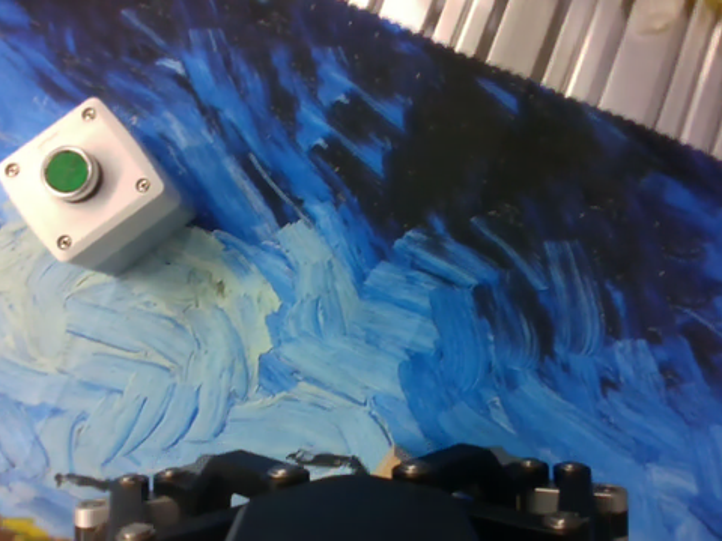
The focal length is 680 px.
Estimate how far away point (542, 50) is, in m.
0.42
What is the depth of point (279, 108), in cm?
42.3
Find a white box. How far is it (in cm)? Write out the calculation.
Location: (98, 232)
Edges: (45, 131), (138, 257)
Size in pixels = sqrt((138 - 45)^2 + (257 - 131)^2) = 157 px
Actual size ≈ 9.0 cm
Distance = focal length * actual size / size in pixels = 680 * 9.0 / 157 = 39.0 cm
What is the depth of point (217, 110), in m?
0.42
